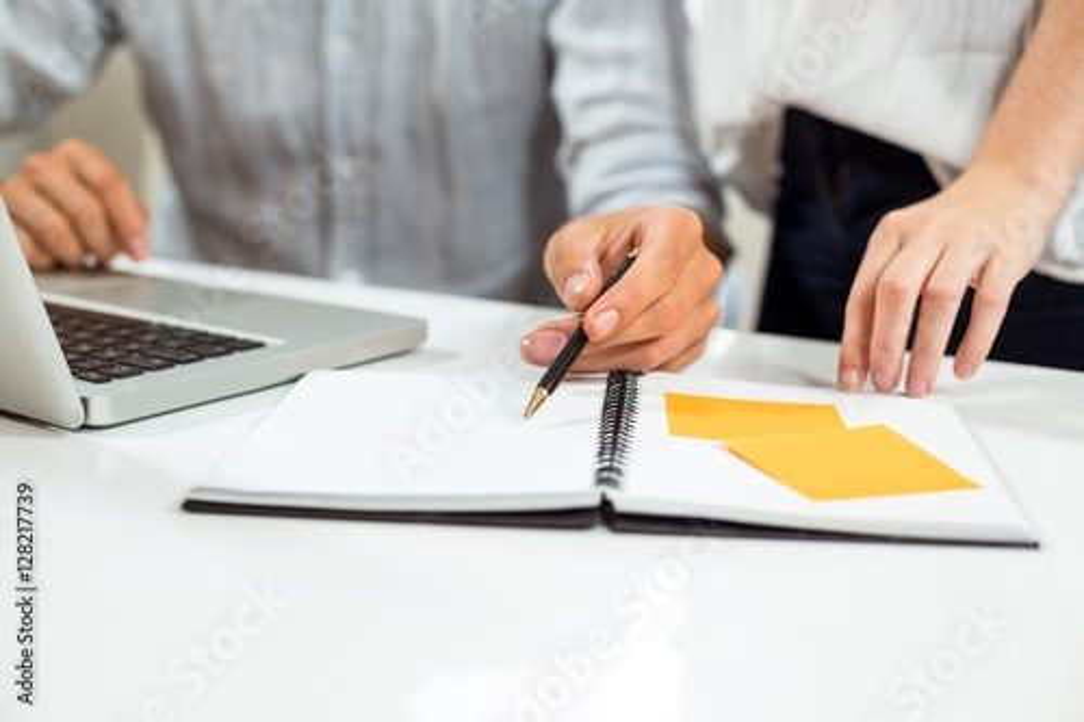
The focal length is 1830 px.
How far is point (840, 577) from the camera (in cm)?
61.2
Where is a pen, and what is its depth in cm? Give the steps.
Location: (571, 347)
Edge pixels: (525, 417), (636, 248)
Span in the image = sqrt((636 - 525)^2 + (417 - 248)^2) = 202 px
True span: about 8.2 cm
Depth = focal length * true span / span in the image = 1830 * 8.2 / 202 = 74.3 cm
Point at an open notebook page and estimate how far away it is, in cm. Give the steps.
Location: (781, 504)
Edge pixels: (634, 452), (1011, 499)
Span in the image = sqrt((1011 - 634)^2 + (499 - 452)^2) = 380 px
True span: about 13.5 cm
Depth = focal length * true span / span in the image = 1830 * 13.5 / 380 = 65.0 cm
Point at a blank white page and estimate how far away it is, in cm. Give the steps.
Location: (419, 443)
Edge pixels: (202, 482), (592, 443)
Span in the image = sqrt((592 - 202)^2 + (482 - 443)^2) = 392 px
True span: about 14.7 cm
Depth = focal length * true span / span in the image = 1830 * 14.7 / 392 = 68.6 cm
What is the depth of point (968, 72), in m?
0.940
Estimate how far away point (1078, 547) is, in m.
0.641
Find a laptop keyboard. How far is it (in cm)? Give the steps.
Location: (133, 345)
Edge pixels: (57, 337), (263, 345)
Span in the image = sqrt((263 - 57)^2 + (345 - 337)^2) = 206 px
True span: about 8.9 cm
Depth = focal length * true span / span in the image = 1830 * 8.9 / 206 = 79.1 cm
